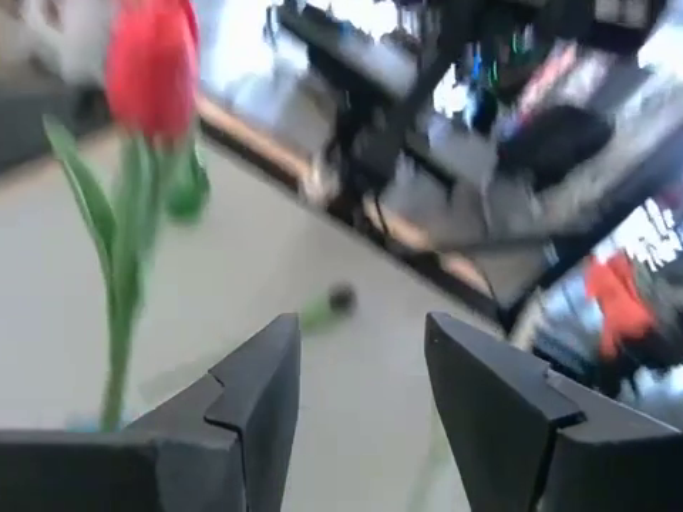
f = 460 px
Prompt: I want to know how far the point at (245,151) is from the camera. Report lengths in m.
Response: Around 0.825 m

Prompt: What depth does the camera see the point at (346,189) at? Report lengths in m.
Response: Around 0.798 m

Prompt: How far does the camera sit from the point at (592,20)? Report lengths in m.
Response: Around 0.325 m

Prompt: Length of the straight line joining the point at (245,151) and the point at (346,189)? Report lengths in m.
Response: Around 0.198 m

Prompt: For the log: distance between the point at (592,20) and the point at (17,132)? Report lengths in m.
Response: Around 1.064 m

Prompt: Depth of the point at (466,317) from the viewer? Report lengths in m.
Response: Around 0.834 m

